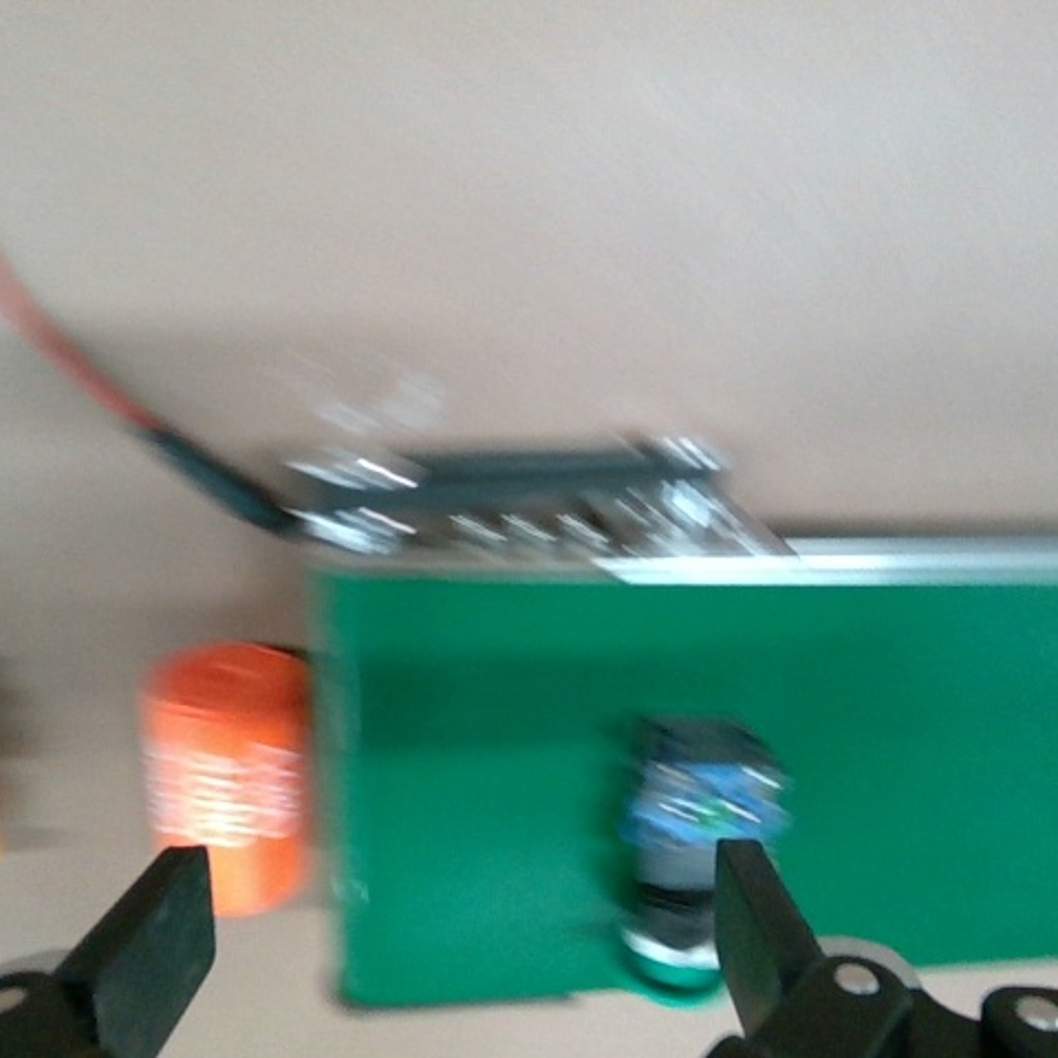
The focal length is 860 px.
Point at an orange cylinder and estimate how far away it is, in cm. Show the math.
Pixel: (223, 704)
Opposite edges: (224, 644), (224, 915)
Span in pixels = 915 - 644 = 271 px
Actual span: about 9.1 cm
Distance from the camera = focal length * actual span / span in pixels = 860 * 9.1 / 271 = 28.9 cm
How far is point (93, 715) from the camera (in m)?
0.304
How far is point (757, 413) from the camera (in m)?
0.294
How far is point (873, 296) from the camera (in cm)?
28.5
